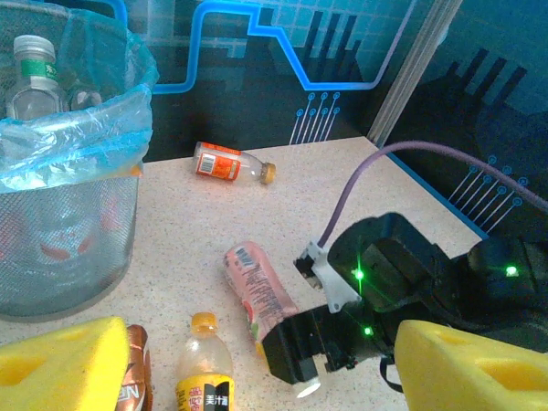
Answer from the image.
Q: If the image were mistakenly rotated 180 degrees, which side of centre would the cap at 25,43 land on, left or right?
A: right
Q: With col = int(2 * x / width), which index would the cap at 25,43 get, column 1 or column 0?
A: column 0
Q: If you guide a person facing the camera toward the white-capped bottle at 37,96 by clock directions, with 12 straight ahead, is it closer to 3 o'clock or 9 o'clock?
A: 3 o'clock
